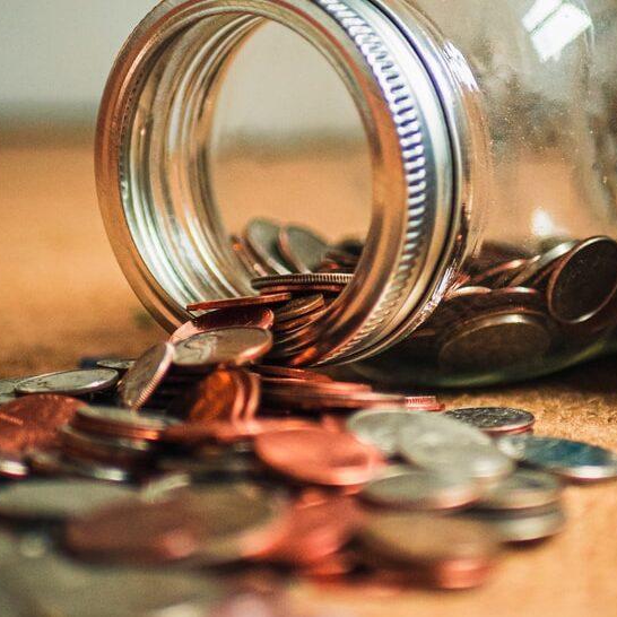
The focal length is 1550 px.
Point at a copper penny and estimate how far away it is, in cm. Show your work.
Pixel: (319, 457)
Edge pixels: (257, 446), (381, 466)
Apparent span = sqrt((381 - 257)**2 + (466 - 446)**2) = 126 px
Real span ~ 1.9 cm
Distance from the camera = focal length * real span / apparent span = 1550 * 1.9 / 126 = 23.4 cm
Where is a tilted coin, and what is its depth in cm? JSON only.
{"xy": [53, 498], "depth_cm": 22.2}
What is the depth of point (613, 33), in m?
0.285
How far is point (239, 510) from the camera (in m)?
0.215
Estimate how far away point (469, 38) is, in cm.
28.3
